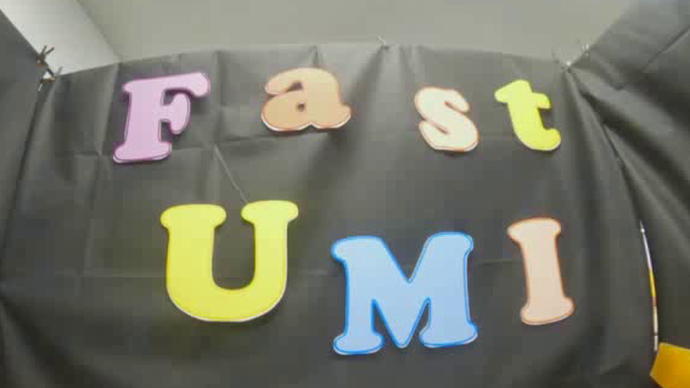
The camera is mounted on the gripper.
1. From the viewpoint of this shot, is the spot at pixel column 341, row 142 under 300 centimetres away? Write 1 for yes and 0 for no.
1
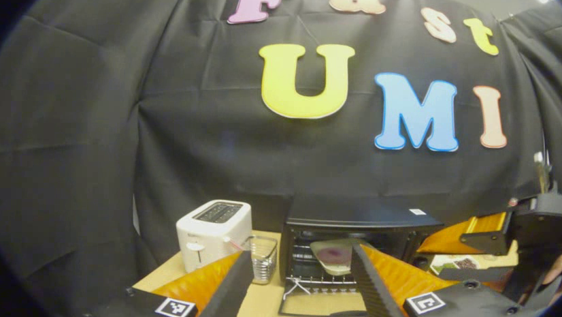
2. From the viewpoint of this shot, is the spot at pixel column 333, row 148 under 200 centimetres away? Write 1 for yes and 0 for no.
1
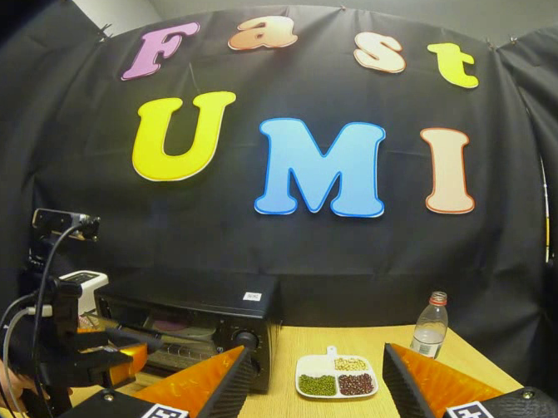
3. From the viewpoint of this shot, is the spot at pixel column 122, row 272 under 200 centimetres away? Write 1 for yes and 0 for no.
1
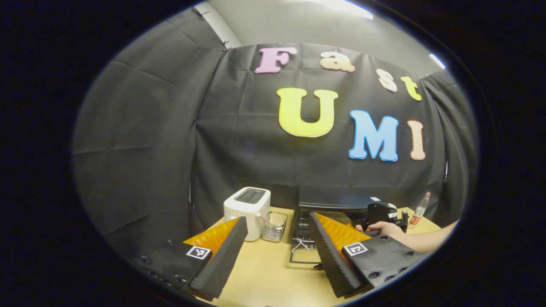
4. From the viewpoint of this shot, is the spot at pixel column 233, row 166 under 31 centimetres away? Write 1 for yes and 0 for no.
0
